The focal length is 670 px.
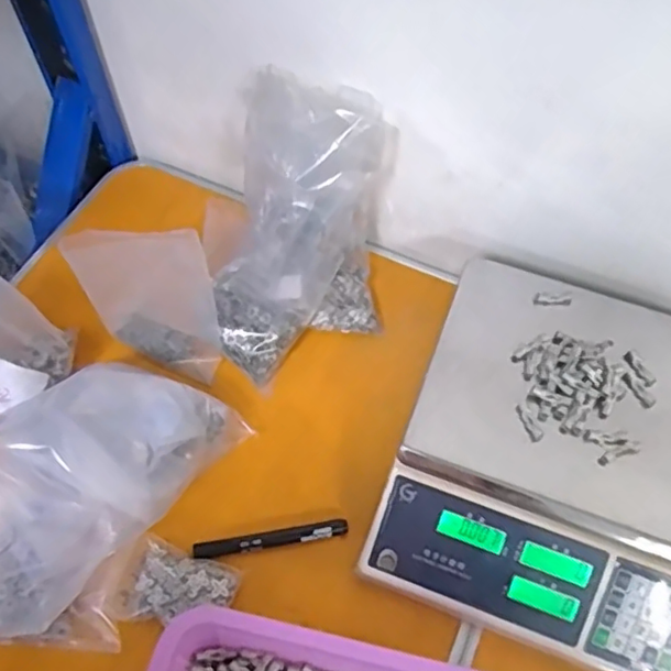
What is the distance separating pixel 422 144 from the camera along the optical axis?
2.129 ft

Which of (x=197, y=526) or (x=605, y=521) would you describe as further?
(x=197, y=526)

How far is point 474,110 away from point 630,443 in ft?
1.05

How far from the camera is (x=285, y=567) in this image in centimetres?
61.2

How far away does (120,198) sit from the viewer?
0.79 m

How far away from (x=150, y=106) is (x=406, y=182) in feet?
1.12

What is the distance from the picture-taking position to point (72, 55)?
0.74m

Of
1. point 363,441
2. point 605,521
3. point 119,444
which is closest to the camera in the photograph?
point 605,521

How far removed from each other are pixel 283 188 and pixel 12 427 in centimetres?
33.0

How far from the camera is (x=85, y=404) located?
60.1cm

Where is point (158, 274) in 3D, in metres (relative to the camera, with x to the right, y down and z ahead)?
(-0.171, -0.059, 0.645)

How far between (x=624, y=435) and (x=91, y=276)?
0.52 m

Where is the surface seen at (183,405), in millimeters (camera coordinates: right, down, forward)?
(-146, 67, 641)

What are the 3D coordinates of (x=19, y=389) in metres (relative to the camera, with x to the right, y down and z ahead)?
(-0.303, 0.052, 0.639)

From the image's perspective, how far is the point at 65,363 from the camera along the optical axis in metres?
0.68

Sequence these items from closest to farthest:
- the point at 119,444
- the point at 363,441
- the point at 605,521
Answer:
the point at 605,521, the point at 119,444, the point at 363,441

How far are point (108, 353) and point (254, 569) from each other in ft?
0.93

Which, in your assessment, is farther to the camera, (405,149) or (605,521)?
(405,149)

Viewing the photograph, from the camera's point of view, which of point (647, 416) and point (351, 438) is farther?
point (351, 438)

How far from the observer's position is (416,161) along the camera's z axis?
2.193ft

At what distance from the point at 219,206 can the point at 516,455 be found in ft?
1.13

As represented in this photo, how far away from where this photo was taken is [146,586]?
58.5 centimetres

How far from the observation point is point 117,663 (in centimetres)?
57.2
